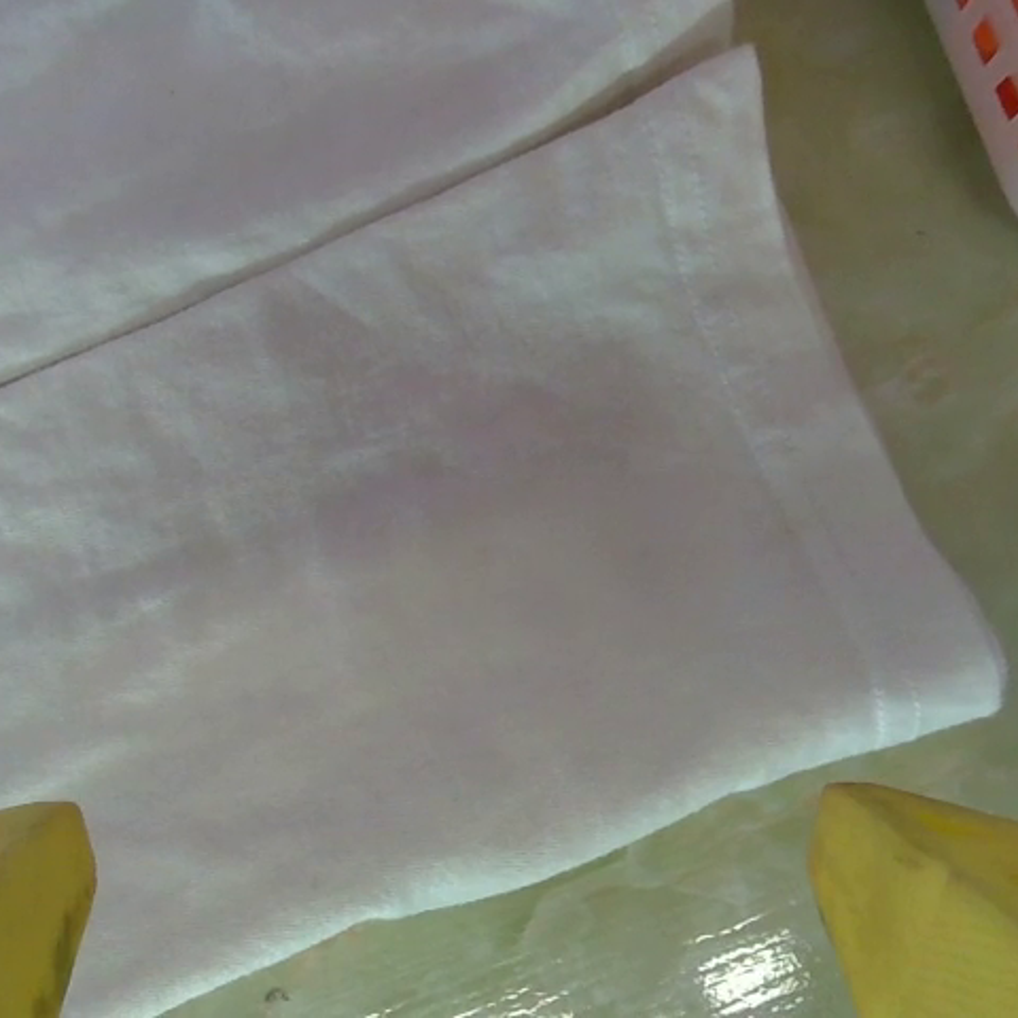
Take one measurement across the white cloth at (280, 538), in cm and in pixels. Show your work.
Actual span ≈ 12.4 cm
Edges: (188, 313), (431, 903)
Span in pixels = √((431 − 188)² + (903 − 313)²) = 638 px
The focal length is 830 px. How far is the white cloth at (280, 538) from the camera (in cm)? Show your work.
Distance = focal length × actual span / span in pixels = 830 × 12.4 / 638 = 16.1 cm
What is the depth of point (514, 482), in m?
0.160
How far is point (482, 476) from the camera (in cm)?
16.0
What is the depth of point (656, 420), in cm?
16.0
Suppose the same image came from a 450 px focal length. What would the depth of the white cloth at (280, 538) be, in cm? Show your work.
Distance = focal length × actual span / span in pixels = 450 × 12.4 / 638 = 8.7 cm
